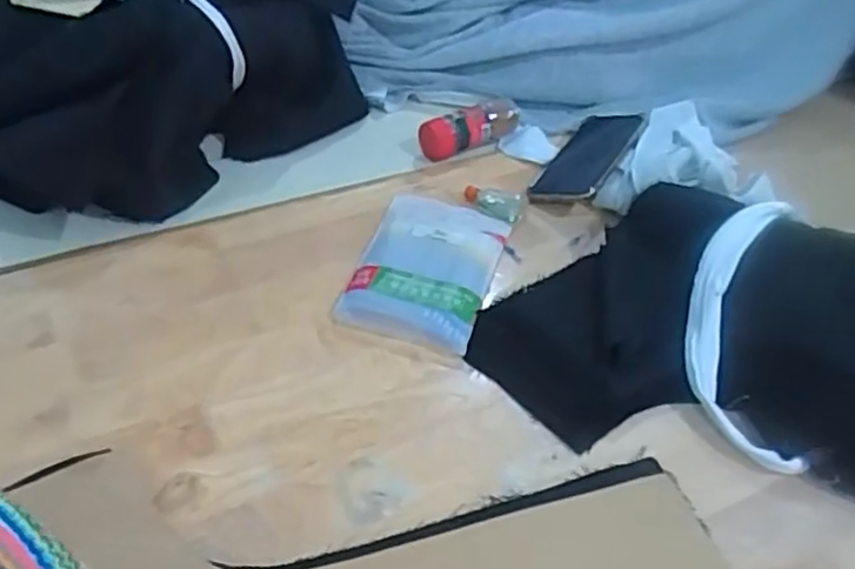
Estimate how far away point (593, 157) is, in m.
0.749
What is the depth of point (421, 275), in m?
0.645
